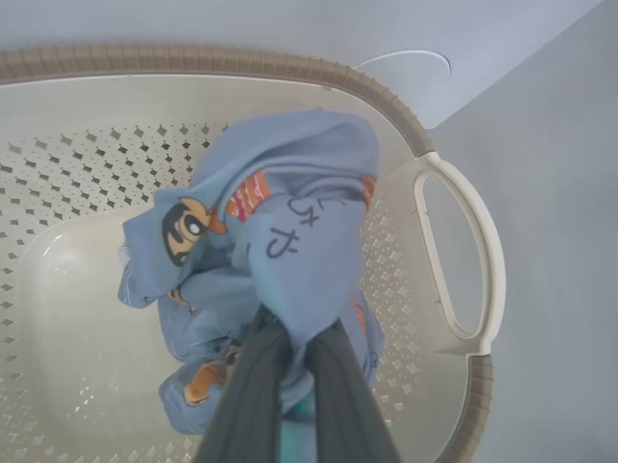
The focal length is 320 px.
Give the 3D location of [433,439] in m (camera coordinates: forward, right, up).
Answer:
(0.155, 0.062, -0.103)

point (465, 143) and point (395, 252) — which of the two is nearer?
point (395, 252)

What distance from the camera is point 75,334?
0.22 m

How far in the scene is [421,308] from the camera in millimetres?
171

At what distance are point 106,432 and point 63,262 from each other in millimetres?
124

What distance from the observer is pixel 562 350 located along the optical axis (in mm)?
346

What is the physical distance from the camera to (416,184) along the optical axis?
0.17 metres

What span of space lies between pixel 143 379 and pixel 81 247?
0.11 metres

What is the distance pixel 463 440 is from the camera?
0.14 metres

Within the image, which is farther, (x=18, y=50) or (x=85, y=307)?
(x=85, y=307)

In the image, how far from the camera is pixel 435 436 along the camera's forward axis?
0.508 feet

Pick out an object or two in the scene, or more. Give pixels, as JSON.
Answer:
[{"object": "blue garment", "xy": [286, 213]}]

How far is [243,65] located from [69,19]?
0.07 metres

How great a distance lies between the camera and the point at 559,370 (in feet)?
1.12

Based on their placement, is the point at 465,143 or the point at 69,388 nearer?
the point at 69,388

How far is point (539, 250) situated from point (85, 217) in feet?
1.51

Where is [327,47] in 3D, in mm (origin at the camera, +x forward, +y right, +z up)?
(163, 10, 98)

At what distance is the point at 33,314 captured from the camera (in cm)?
21.3
